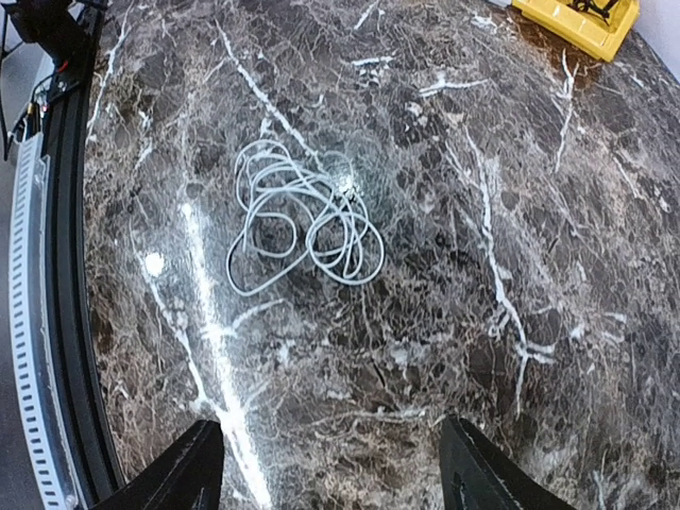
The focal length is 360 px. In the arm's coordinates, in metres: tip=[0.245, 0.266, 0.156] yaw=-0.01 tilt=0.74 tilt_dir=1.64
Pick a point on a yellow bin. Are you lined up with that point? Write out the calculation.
Yellow bin: pixel (600, 37)
Going straight down, the gripper lands at: (348, 395)
Offset right in the image ≈ 0.267 m
Offset up in the image ≈ 0.305 m
Image right, in the arm's axes = (cos(yaw), sin(yaw)) = (cos(-0.01), sin(-0.01)) = (1.000, -0.010)
Image up, in the arm's axes = (-sin(yaw), cos(yaw)) = (0.010, 1.000)
Move = offset right × image right + offset up × image up = 0.267 × (1.000, -0.010) + 0.305 × (0.010, 1.000) = (0.270, 0.302) m
New position = tip + move = (0.245, 0.266) + (0.270, 0.302) = (0.515, 0.568) m
Distance to move = √(0.270² + 0.302²) = 0.405 m
Lined up (within 0.02 m)? 0.405 ≥ 0.02, so no
